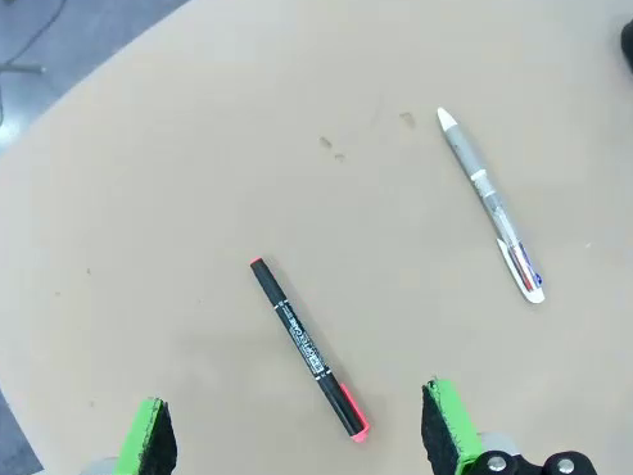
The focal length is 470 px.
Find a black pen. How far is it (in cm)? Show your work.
Location: (308, 349)
Endpoints: (256, 261), (364, 438)
Span in pixels = √((364 - 256)² + (438 - 261)²) = 207 px
Actual span ≈ 13.1 cm
Distance from the camera = focal length · actual span / span in pixels = 470 · 13.1 / 207 = 29.7 cm
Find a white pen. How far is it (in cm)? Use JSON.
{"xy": [489, 203], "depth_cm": 27.4}
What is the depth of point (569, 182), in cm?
27.2
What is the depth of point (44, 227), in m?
0.33
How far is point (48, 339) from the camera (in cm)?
32.4
